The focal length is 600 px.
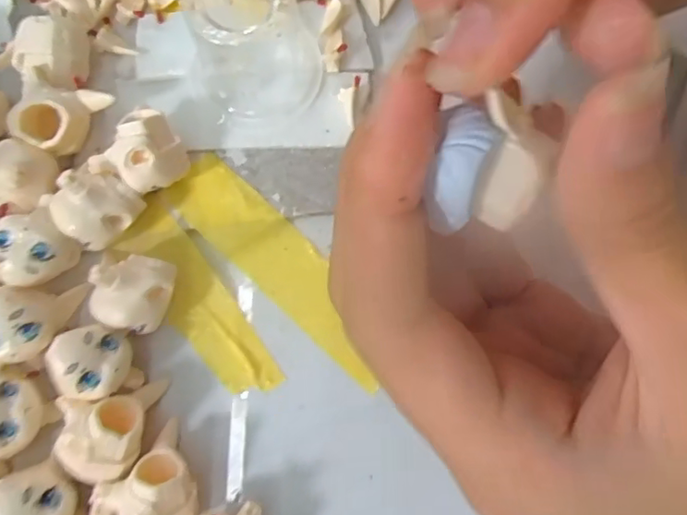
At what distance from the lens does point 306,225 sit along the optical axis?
0.173 metres

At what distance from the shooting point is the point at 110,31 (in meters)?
0.181

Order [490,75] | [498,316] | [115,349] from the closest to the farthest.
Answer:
[490,75]
[498,316]
[115,349]

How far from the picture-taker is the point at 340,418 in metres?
0.163

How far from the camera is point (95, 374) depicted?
0.487ft

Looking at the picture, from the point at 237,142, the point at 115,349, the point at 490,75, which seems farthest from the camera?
the point at 237,142

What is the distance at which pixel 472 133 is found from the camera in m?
0.099

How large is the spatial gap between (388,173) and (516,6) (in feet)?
0.101

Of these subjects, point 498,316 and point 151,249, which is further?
point 151,249

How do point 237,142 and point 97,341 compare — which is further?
point 237,142

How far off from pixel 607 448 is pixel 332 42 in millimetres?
133

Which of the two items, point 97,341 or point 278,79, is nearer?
point 97,341

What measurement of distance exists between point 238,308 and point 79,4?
0.349ft

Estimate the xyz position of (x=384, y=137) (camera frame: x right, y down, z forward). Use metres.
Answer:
(0.007, -0.019, 0.096)

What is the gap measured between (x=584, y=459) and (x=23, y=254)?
13.5 cm

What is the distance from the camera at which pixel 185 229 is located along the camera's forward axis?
17.0cm

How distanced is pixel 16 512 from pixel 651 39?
0.161 metres

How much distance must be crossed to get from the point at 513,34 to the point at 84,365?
0.396 ft

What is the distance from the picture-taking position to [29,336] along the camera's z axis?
0.152 m

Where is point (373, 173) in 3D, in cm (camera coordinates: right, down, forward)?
(0.5, -1.3, 9.6)

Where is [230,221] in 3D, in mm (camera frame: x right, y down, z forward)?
(-32, -10, 170)

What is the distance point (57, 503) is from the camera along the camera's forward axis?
14.4cm

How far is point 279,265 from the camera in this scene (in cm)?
17.0
